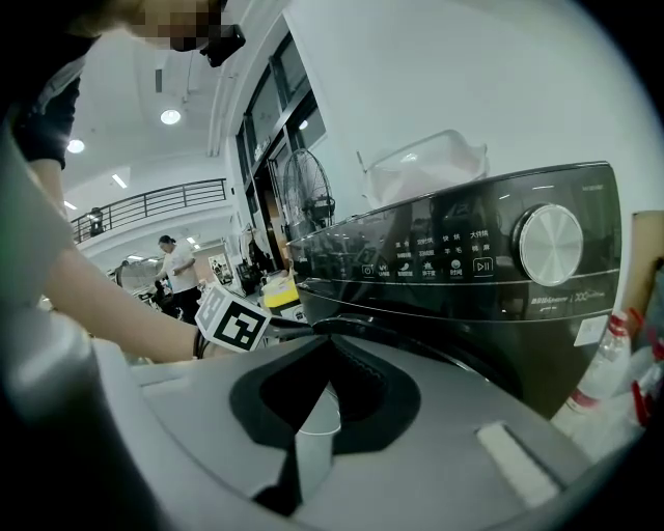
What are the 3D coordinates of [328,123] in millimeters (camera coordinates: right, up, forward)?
(-28, 1083, 1014)

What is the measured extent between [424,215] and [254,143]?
4.361 m

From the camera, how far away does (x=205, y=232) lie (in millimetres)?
5103

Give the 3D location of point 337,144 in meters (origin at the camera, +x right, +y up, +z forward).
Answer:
(0.044, 0.876, 1.031)

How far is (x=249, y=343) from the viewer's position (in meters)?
0.183

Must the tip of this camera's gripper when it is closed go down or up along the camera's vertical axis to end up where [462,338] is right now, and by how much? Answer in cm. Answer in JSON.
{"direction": "down", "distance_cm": 3.6}

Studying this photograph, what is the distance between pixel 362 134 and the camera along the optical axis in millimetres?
871

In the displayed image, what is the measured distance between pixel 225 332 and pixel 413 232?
0.252m

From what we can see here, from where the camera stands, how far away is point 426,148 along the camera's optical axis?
0.171 metres

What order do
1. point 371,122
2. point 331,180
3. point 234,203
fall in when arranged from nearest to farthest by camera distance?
point 371,122
point 331,180
point 234,203

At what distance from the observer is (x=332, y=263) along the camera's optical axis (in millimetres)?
274

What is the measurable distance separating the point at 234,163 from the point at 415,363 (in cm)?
517.1

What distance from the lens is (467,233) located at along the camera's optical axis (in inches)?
4.61

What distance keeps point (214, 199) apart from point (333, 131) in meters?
4.976

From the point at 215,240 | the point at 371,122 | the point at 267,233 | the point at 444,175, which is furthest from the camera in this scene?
the point at 215,240

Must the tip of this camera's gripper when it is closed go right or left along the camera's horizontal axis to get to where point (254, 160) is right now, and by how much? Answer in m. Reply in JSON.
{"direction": "left", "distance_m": 1.777}

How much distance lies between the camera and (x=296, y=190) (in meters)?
2.122

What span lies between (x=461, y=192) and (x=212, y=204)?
5.804 meters

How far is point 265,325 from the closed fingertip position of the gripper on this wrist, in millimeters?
131

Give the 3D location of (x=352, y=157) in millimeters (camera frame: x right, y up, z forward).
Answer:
(143, 727, 984)

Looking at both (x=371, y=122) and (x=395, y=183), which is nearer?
(x=395, y=183)

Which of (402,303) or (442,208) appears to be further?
(402,303)

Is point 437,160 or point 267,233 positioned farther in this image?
point 267,233

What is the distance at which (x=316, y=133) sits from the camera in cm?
162.6

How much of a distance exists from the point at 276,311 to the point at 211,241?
662.6 cm

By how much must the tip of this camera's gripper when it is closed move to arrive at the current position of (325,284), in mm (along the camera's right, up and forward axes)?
(-6, 4, 206)

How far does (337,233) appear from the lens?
0.802 feet
